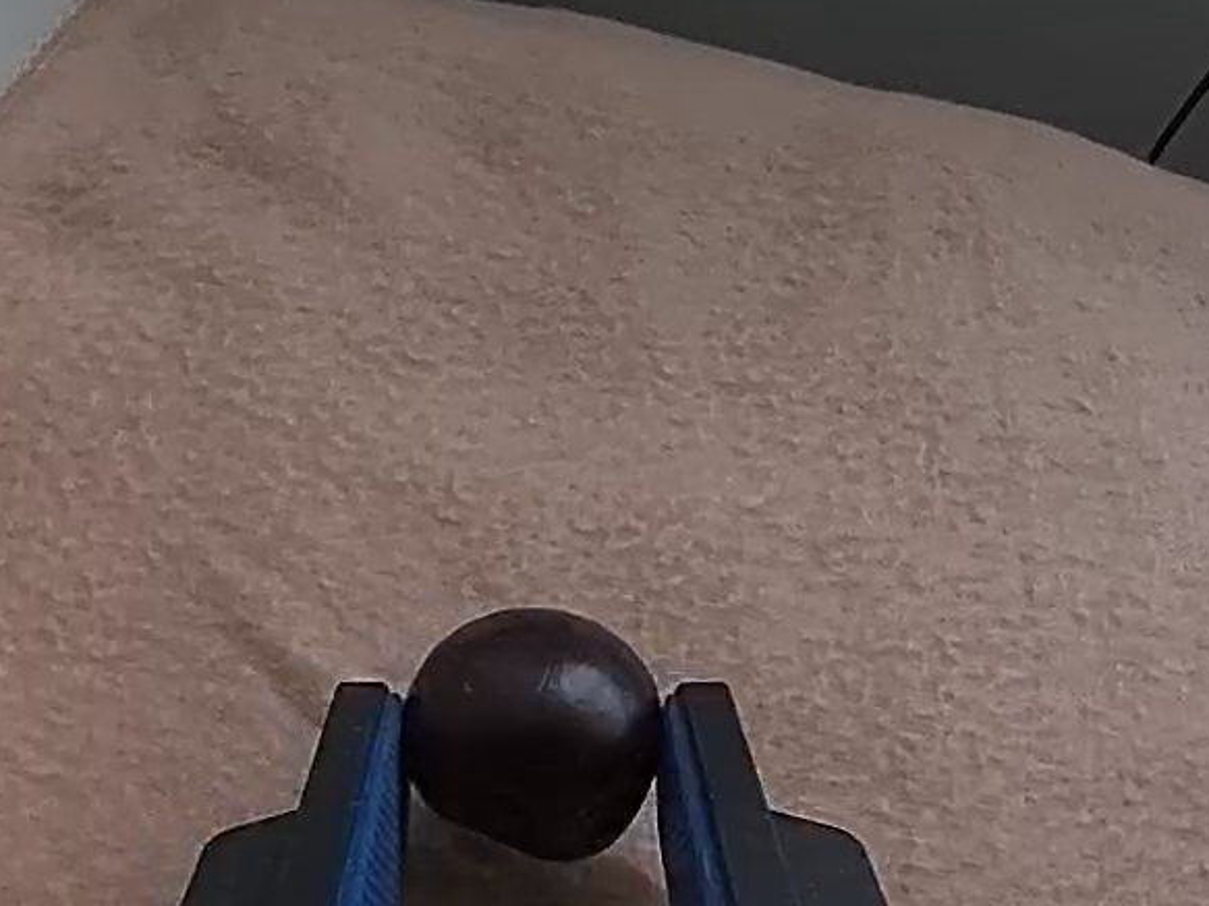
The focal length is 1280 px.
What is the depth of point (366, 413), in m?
0.160
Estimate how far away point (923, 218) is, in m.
0.202
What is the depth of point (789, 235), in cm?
19.4
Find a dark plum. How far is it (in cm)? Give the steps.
Location: (533, 732)
Edges: (487, 838), (583, 618)
Size in the image = sqrt((583 - 487)**2 + (838 - 618)**2) = 240 px
Actual size ~ 2.3 cm
Distance = focal length * actual size / size in the image = 1280 * 2.3 / 240 = 12.3 cm
